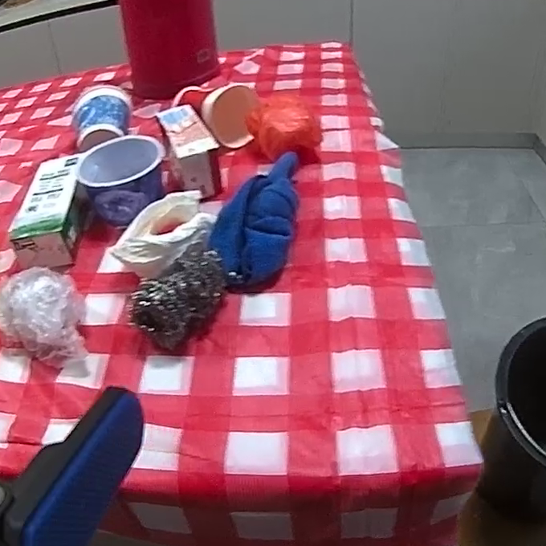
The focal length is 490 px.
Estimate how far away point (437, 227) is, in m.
1.77
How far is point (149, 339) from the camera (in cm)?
32.1
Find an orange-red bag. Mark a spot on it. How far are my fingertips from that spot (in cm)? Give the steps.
Where the fingertips would meet: at (342, 379), depth ≈ 13.1 cm
Orange-red bag: at (280, 125), depth ≈ 44.7 cm
Forward = object depth - fingertip depth = 44.7 - 13.1 = 31.6 cm
Right of the fingertips ≈ -5.9 cm
Down from the fingertips ≈ -15.2 cm
Straight-line distance = √(forward² + right² + down²) = √(31.6² + (-5.9)² + (-15.2)²) = 35.6 cm
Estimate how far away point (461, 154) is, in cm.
213.9
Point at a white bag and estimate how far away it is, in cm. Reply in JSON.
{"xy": [142, 249], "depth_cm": 33.5}
